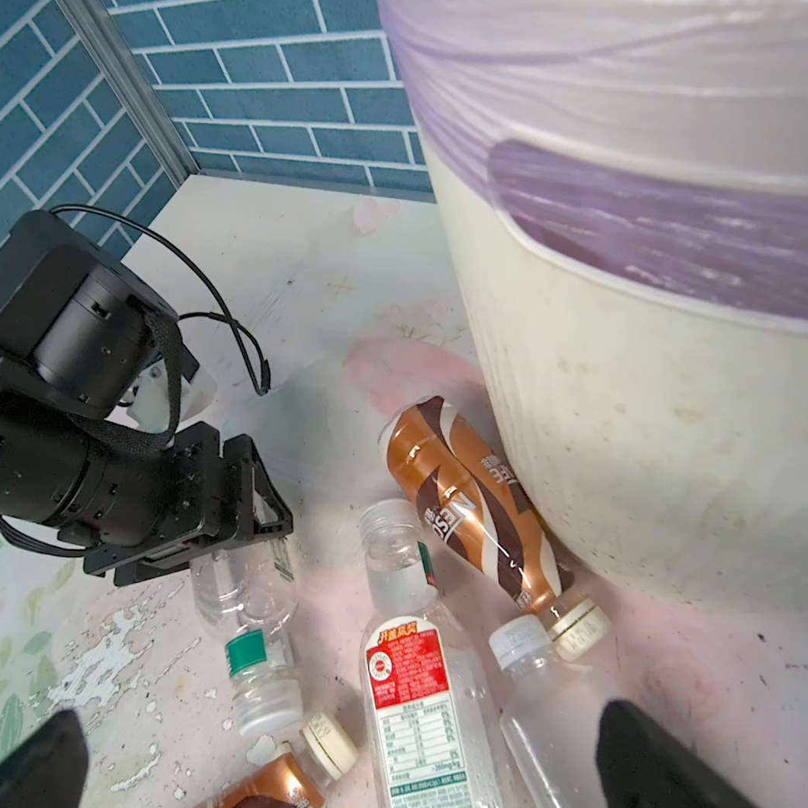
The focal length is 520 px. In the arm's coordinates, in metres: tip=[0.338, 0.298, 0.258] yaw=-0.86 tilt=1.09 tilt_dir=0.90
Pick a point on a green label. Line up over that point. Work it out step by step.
Green label: pixel (457, 776)
Going straight down, the gripper lands at: (464, 777)
Offset right in the image: about -0.003 m
Offset up in the image: about 0.000 m
Image right, in the arm's axes = (cos(yaw), sin(yaw)) = (cos(-0.86), sin(-0.86)) = (0.652, -0.758)
Image up, in the arm's axes = (-sin(yaw), cos(yaw)) = (0.758, 0.652)
Move = offset right * image right + offset up * image up = -0.003 * (0.652, -0.758) + 0.000 * (0.758, 0.652) = (-0.002, 0.002) m
Target = tip + move = (0.338, 0.298) + (-0.002, 0.002) = (0.336, 0.300) m
Distance to move = sqrt((-0.002)^2 + 0.002^2) = 0.003 m
Lined up before the move (within 0.02 m)? 0.003 < 0.02, so yes
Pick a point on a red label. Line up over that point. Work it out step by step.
Red label: pixel (407, 661)
Going straight down, the gripper lands at: (464, 777)
Offset right in the image: about -0.023 m
Offset up in the image: about 0.049 m
Image right, in the arm's axes = (cos(yaw), sin(yaw)) = (cos(-0.86), sin(-0.86)) = (0.652, -0.758)
Image up, in the arm's axes = (-sin(yaw), cos(yaw)) = (0.758, 0.652)
Move = offset right * image right + offset up * image up = -0.023 * (0.652, -0.758) + 0.049 * (0.758, 0.652) = (0.022, 0.049) m
Target = tip + move = (0.338, 0.298) + (0.022, 0.049) = (0.360, 0.347) m
Distance to move = sqrt(0.022^2 + 0.049^2) = 0.054 m
Lined up before the move (within 0.02 m)? 0.054 >= 0.02, so no
